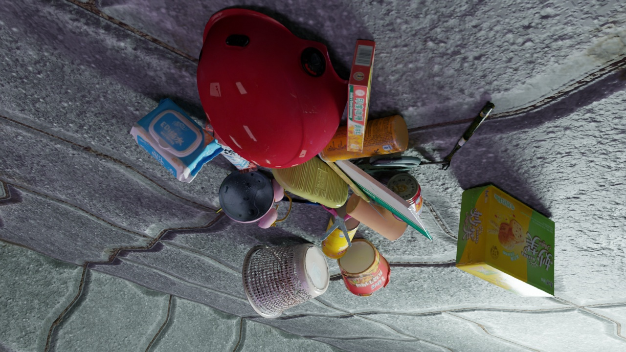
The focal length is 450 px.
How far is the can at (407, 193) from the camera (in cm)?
88.0
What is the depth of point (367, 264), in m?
1.171
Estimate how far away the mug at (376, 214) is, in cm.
96.8
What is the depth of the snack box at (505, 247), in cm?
86.6
